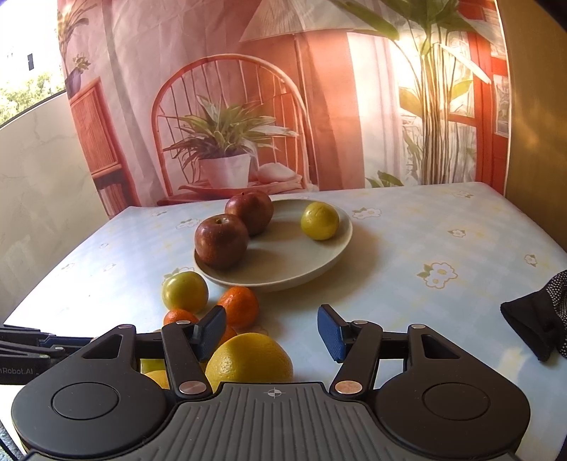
Q: What margin of depth does the surface at (x=53, y=182) have over the surface at (x=320, y=168), in centimeters?
A: Roughly 20.9 centimeters.
